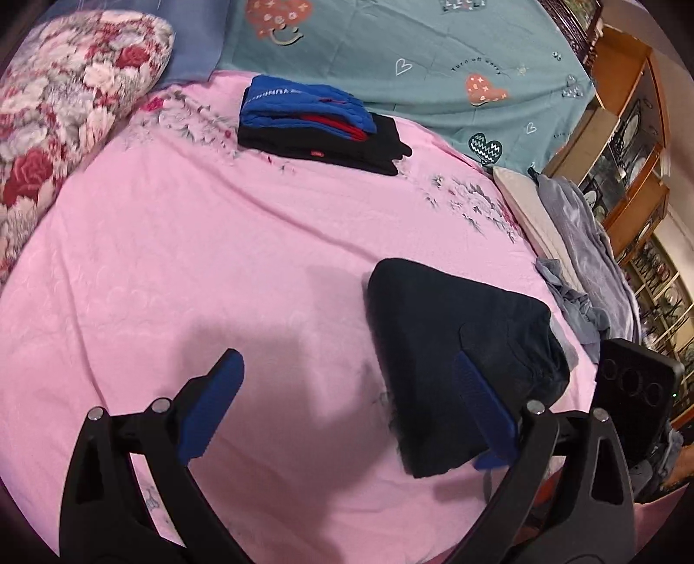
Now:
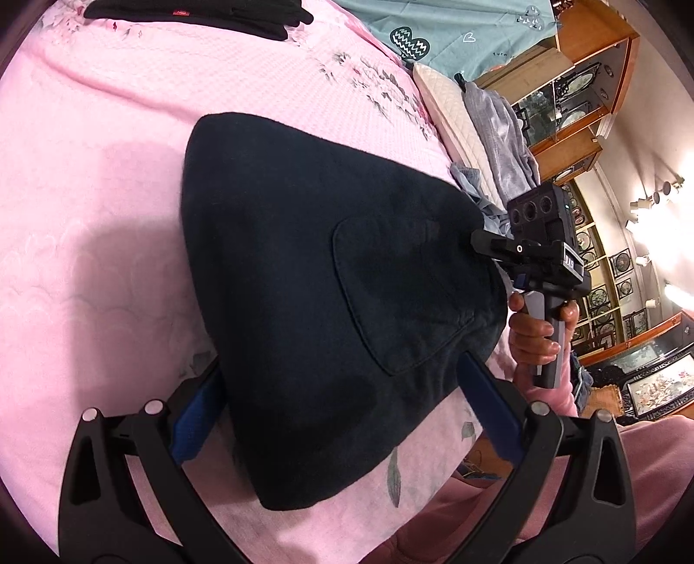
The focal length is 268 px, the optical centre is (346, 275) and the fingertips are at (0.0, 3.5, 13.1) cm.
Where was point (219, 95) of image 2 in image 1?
[368, 233]
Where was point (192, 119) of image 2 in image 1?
[359, 253]
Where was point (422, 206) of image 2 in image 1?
[503, 311]
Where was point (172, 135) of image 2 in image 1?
[348, 264]
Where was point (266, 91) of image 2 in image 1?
[397, 227]
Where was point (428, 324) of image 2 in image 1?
[512, 381]
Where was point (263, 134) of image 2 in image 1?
[417, 275]
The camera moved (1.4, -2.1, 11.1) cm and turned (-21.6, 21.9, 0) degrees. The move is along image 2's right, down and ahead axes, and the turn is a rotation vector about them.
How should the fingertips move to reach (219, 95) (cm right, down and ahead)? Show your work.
Match in image 1: (368, 233)
Lens distortion: too large to triangulate
Estimated depth ≈ 16.2 cm
Right of the camera ≈ -10.4 cm
Down from the camera ≈ -14.6 cm
From the fingertips = (right, down, depth) - fingertips = (-10.4, -14.6, 16.2) - (0.0, 3.5, 13.1) = (-10.4, -18.1, 3.1) cm
Would the fingertips close on that exact spot? no
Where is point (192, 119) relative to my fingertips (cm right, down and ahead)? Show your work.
Match in image 1: (359, 253)
Lens distortion: too large to triangulate
Estimated depth ≈ 14.0 cm
Right of the camera ≈ -10.8 cm
Down from the camera ≈ -10.9 cm
From the fingertips = (right, down, depth) - fingertips = (-10.8, -10.9, 14.0) - (0.0, 3.5, 13.1) = (-10.8, -14.4, 0.9) cm
Would the fingertips close on that exact spot? no
